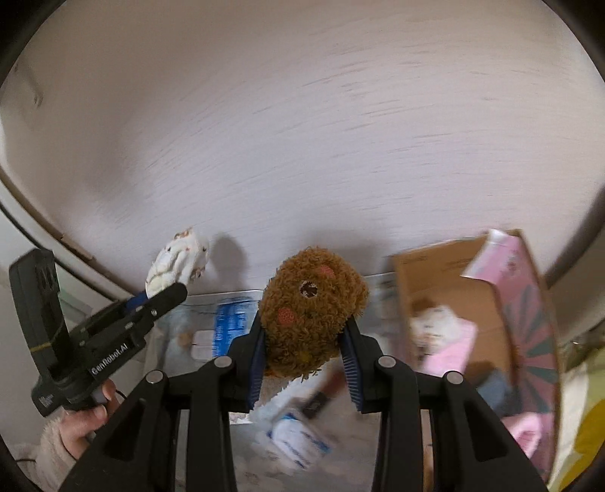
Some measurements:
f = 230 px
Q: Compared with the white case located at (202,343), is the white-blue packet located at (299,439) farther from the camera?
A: No.
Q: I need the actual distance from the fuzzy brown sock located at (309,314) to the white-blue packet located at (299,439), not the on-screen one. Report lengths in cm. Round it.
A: 23
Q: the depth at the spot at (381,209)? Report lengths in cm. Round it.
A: 19
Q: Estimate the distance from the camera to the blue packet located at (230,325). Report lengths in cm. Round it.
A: 36
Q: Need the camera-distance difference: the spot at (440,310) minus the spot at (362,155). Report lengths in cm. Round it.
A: 5
